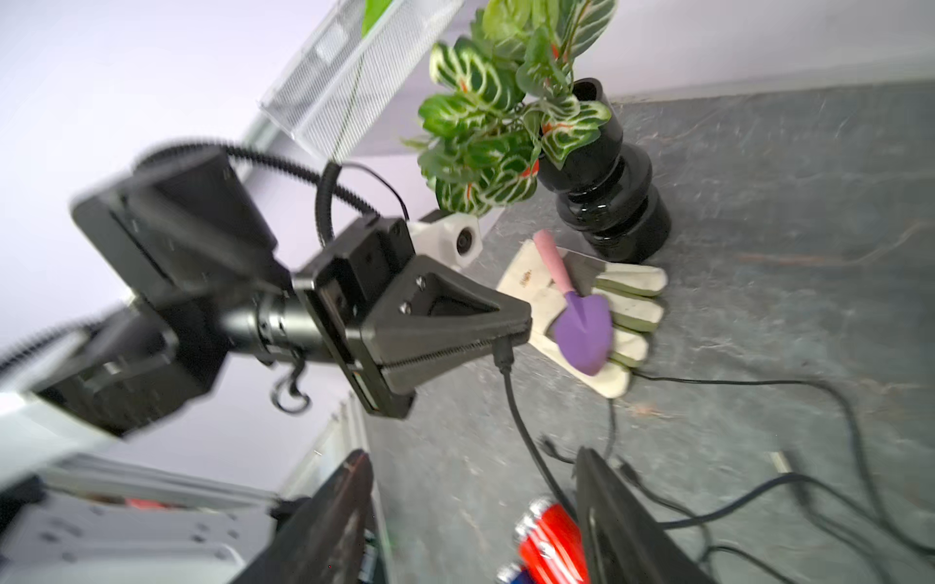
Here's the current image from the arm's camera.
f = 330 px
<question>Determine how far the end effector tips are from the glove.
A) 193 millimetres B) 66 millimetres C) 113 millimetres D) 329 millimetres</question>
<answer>D</answer>
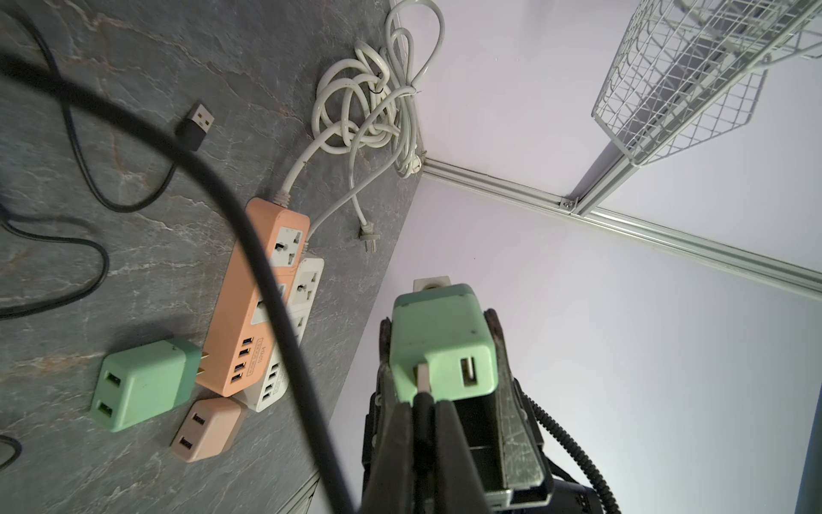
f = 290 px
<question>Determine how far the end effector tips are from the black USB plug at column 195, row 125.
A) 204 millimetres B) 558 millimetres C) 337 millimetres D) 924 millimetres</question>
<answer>A</answer>
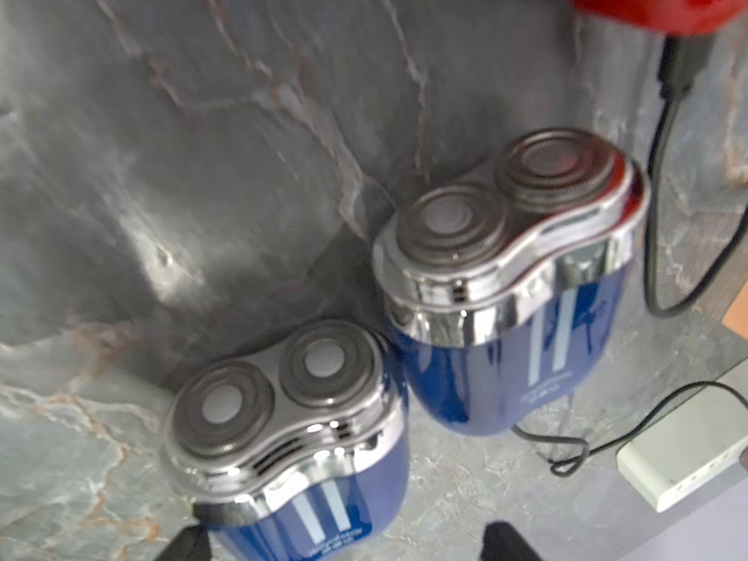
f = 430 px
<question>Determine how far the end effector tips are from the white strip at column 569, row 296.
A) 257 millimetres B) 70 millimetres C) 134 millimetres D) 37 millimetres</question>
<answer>B</answer>
